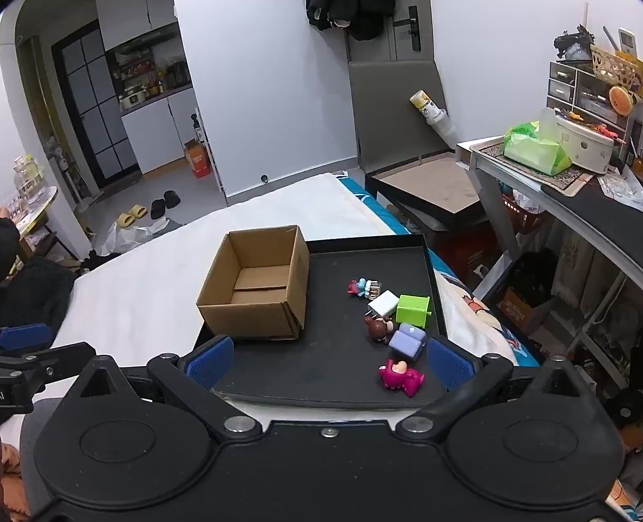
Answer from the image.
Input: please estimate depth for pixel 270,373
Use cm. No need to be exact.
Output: About 44 cm
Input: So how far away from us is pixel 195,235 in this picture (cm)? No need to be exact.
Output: About 78 cm
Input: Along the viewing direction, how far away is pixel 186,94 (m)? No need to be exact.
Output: About 2.18 m
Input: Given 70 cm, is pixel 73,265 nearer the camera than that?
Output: No
